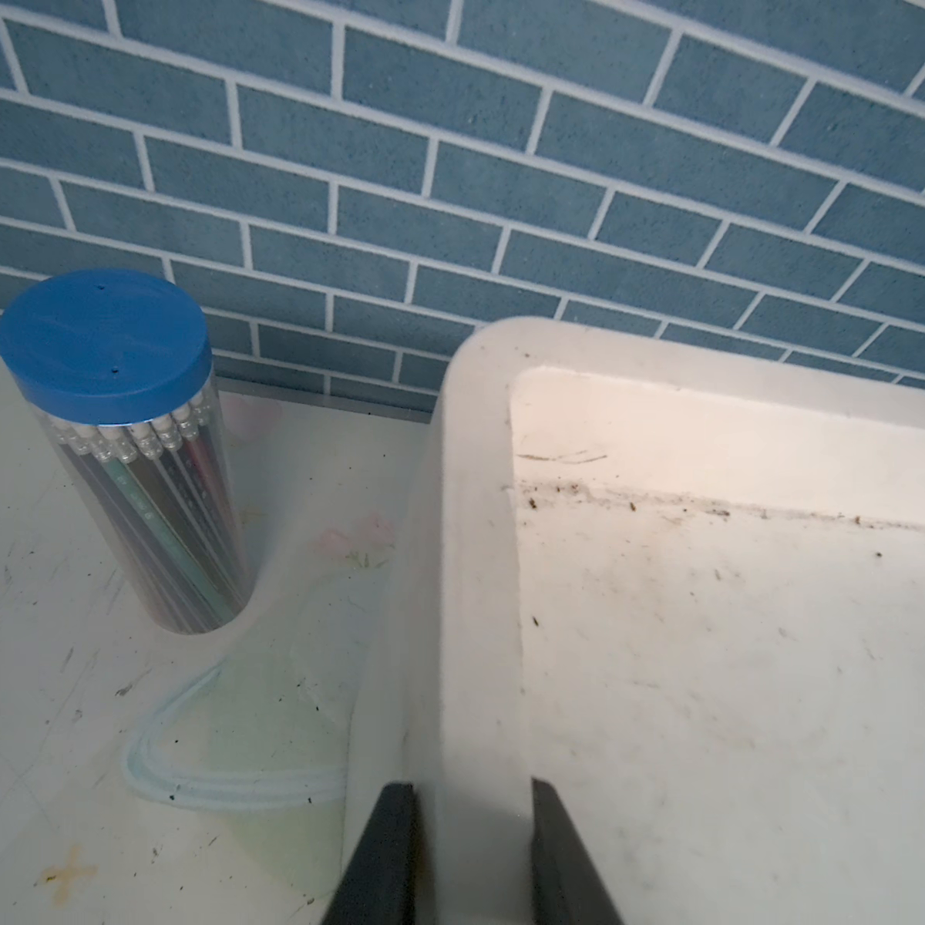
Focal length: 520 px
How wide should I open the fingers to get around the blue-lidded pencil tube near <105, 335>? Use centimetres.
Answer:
about 6.7 centimetres
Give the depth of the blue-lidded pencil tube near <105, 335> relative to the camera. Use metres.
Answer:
about 0.192 metres
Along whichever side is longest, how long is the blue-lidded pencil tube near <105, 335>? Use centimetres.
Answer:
about 19.6 centimetres
